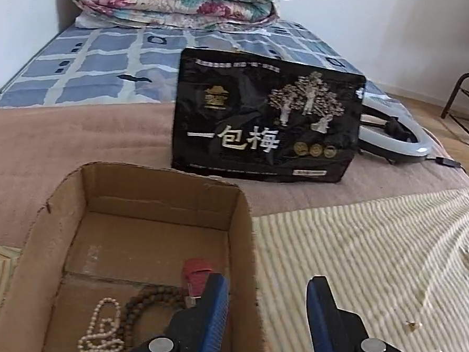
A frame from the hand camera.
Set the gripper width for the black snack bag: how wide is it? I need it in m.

0.151 m.

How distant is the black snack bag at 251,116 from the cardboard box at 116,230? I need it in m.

0.201 m.

